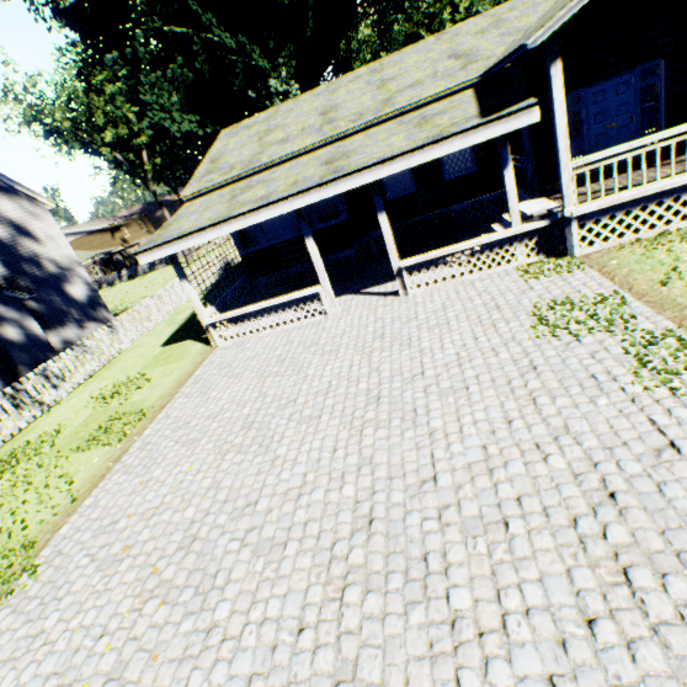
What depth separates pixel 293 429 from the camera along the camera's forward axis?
6.87m

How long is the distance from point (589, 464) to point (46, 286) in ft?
79.3

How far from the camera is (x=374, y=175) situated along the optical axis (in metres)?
9.01

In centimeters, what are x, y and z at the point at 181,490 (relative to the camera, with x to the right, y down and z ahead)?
(-266, 240, 634)

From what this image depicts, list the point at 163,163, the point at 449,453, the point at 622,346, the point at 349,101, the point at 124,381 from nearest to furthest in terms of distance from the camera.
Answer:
the point at 449,453 → the point at 622,346 → the point at 124,381 → the point at 349,101 → the point at 163,163

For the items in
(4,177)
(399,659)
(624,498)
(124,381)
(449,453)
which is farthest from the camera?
(4,177)

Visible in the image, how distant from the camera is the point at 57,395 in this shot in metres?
12.5

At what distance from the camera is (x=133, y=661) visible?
4.03m

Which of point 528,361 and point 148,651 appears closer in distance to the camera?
point 148,651

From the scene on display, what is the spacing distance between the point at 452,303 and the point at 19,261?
69.0 feet

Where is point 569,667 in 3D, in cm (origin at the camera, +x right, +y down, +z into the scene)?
(165, 239, 298)

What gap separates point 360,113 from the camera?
12.5 metres

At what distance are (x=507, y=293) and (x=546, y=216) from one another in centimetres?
269

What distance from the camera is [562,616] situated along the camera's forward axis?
328 cm

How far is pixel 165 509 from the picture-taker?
19.9 ft

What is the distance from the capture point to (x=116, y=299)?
105 feet

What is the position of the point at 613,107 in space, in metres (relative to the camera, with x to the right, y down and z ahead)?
(7.43, -6.52, 11.19)

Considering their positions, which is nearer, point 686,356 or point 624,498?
point 624,498

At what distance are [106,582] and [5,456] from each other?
7.62 metres

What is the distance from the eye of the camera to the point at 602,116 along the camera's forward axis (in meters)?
11.3

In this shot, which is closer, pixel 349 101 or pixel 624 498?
pixel 624 498

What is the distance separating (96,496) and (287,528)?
4.30 m

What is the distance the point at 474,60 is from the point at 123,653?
1553 cm
